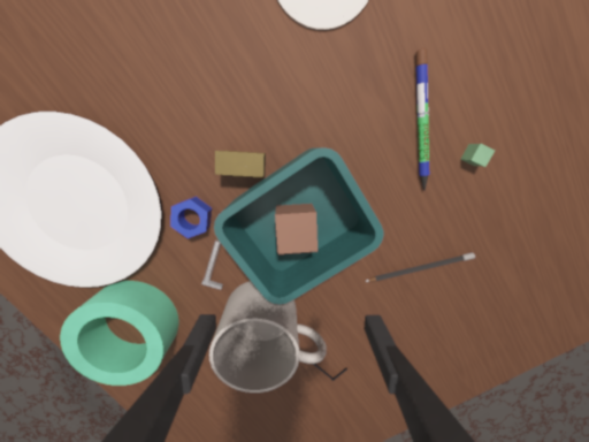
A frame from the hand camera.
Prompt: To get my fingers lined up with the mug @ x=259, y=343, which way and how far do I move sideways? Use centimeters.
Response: For the mug @ x=259, y=343: 4.3 centimeters to the left.

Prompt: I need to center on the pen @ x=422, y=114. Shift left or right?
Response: Right.

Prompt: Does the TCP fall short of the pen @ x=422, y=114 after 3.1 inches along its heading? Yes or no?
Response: yes

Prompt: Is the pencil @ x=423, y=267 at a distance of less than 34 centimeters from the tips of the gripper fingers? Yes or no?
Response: yes

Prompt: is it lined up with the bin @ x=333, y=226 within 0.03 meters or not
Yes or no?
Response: no

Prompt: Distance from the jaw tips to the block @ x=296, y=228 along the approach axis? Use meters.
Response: Estimated 0.145 meters.

